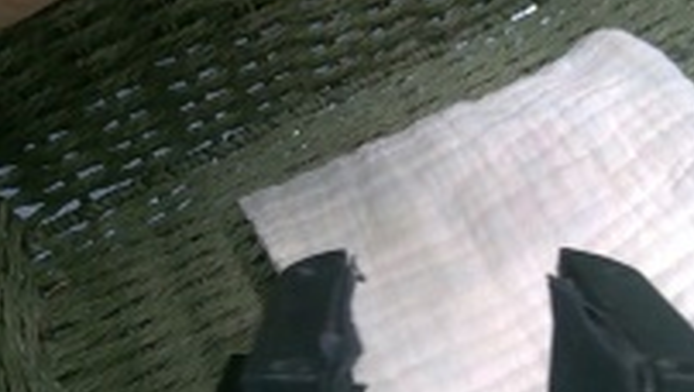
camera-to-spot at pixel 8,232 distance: 27.0 cm
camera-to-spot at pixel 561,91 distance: 25.1 cm
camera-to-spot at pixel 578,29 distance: 30.6 cm
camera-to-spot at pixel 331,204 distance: 23.6 cm
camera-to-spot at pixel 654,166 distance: 22.5 cm
